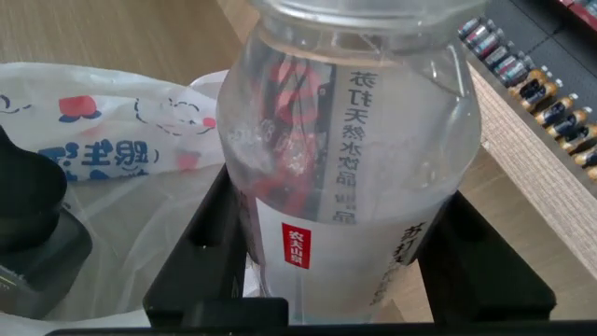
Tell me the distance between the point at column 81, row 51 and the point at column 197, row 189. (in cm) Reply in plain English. Straight line: 21.7cm.
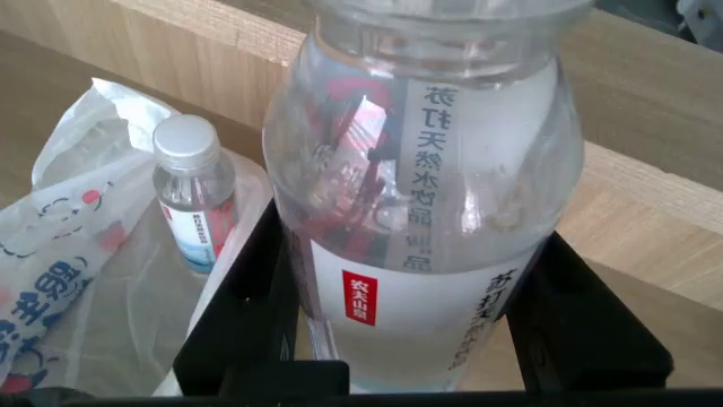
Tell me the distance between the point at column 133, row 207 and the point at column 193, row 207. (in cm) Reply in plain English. Straight line: 14.9cm.
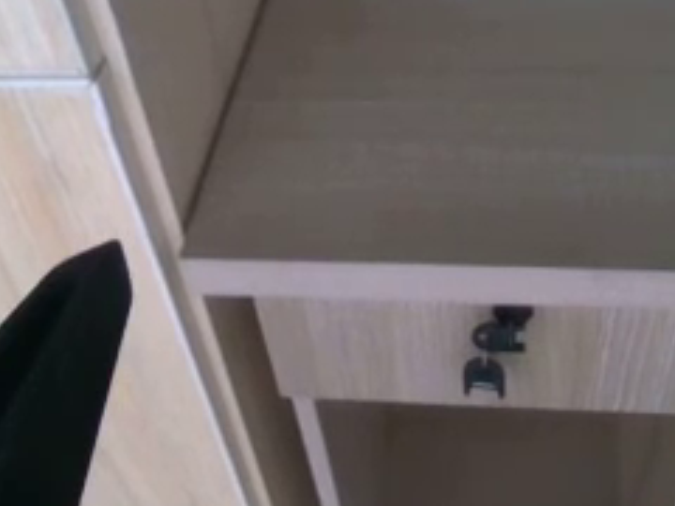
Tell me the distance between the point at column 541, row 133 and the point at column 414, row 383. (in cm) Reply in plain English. Straight line: 15.4cm.
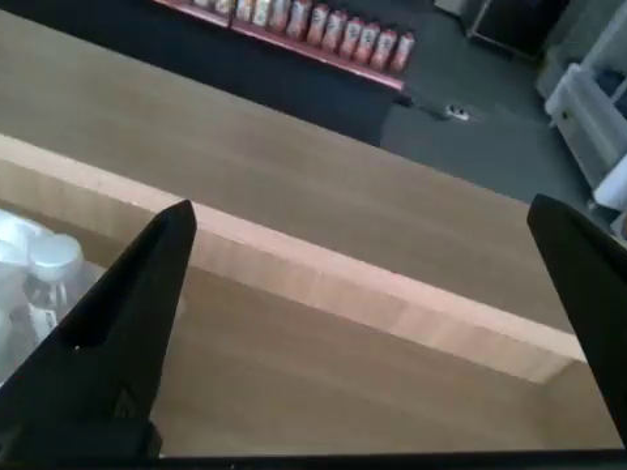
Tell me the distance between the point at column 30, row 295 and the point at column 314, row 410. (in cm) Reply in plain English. Straight line: 28.3cm.
